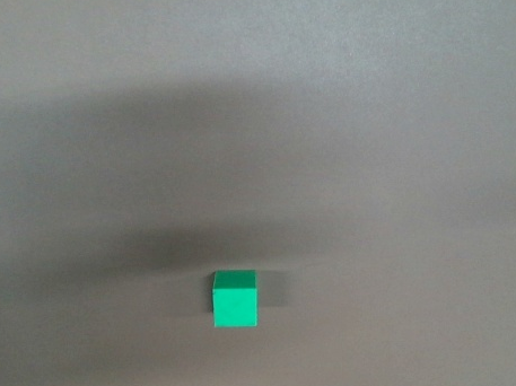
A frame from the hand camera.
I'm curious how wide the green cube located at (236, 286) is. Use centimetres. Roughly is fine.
My estimate is 4 centimetres.
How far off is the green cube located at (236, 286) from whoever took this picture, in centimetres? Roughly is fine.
I'd estimate 35 centimetres.
